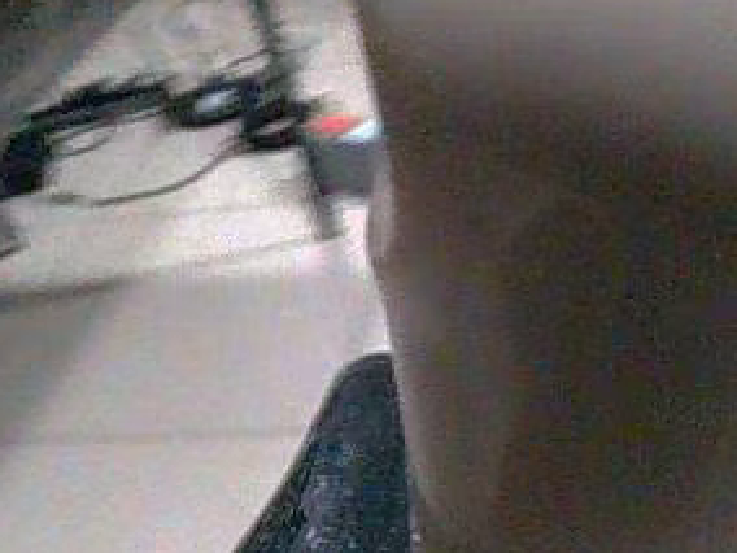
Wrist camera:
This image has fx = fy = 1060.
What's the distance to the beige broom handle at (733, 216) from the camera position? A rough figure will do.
5 centimeters
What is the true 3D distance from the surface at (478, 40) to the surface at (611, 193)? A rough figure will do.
1 centimeter
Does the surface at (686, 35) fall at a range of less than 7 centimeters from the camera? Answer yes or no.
yes
